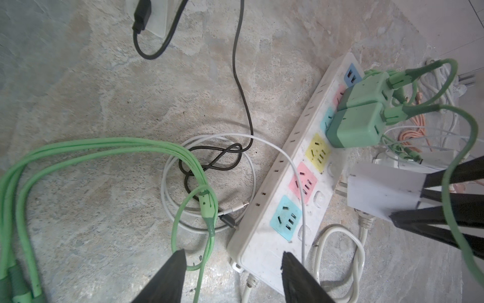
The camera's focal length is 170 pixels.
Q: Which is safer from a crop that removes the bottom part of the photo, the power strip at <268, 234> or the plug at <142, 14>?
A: The plug
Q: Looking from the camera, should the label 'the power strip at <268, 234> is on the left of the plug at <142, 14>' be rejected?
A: Yes
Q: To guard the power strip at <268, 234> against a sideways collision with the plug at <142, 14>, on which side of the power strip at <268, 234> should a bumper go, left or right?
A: Left
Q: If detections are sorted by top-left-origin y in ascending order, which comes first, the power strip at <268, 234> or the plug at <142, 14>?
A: The plug
